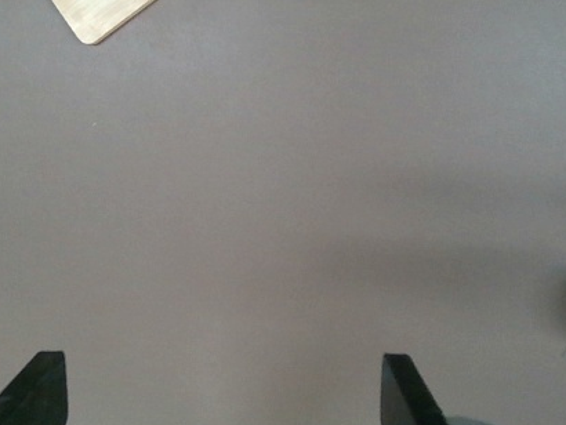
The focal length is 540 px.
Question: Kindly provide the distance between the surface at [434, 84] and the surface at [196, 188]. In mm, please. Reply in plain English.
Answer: A straight line from the surface at [434, 84] to the surface at [196, 188] would be 298 mm long.

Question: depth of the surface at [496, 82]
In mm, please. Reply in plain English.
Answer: From where the picture was taken, the surface at [496, 82] is about 602 mm away.

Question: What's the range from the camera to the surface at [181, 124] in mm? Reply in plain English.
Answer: The camera sees the surface at [181, 124] at a depth of 618 mm.

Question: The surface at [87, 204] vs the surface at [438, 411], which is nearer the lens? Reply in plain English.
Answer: Looking at the surface at [87, 204] and the surface at [438, 411], the camera sits closer to the surface at [438, 411].

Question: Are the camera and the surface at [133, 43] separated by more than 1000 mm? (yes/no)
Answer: No

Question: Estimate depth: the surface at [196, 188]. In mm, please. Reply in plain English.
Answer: The camera's distance to the surface at [196, 188] comes out to 633 mm.

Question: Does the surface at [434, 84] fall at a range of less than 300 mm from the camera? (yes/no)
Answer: No

